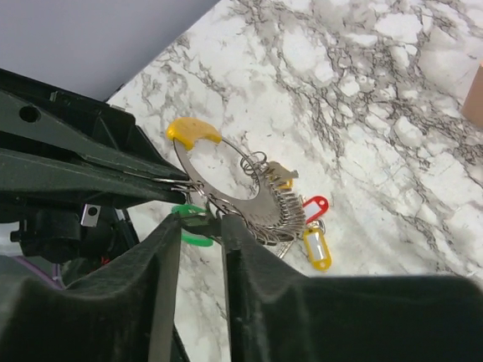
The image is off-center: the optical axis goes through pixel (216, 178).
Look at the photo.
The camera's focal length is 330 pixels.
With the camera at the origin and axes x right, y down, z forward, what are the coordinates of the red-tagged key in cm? 11.7, 3.2, 38.5
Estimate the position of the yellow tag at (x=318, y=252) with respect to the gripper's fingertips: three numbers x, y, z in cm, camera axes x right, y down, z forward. 12.1, 6.4, 21.8
